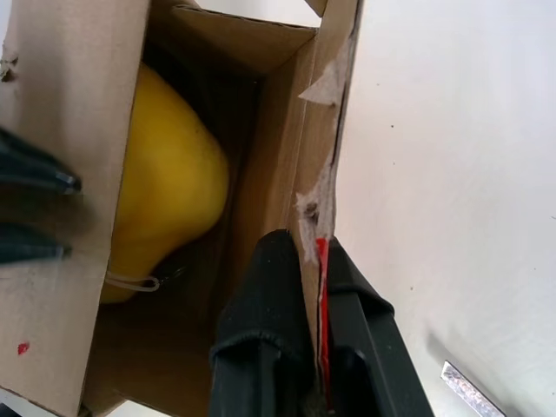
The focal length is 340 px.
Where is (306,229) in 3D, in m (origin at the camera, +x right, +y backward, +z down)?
(0.007, -0.070, 0.004)

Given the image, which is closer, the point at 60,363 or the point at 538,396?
the point at 60,363

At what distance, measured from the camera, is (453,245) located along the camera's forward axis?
18.4 centimetres

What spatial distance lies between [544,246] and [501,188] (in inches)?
1.43

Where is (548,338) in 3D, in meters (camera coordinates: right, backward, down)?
(0.141, -0.173, 0.067)

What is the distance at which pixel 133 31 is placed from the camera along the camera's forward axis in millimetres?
77

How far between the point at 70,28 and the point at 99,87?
0.018 meters

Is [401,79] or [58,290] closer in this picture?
[58,290]

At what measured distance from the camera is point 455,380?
0.183 meters

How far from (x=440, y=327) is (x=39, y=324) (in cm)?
18.4

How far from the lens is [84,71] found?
0.273 feet

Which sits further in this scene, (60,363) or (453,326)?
(453,326)

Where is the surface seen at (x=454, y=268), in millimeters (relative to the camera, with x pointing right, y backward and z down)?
(98, -183, 33)

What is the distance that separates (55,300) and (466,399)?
202 mm

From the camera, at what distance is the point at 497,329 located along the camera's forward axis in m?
0.179

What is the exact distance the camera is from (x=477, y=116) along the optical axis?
18.2cm

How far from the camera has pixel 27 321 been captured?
3.37 inches

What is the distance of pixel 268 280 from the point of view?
65mm

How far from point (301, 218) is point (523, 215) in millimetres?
164

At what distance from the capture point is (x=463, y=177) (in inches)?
7.21

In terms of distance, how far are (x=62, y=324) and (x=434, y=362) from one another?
18.2 cm
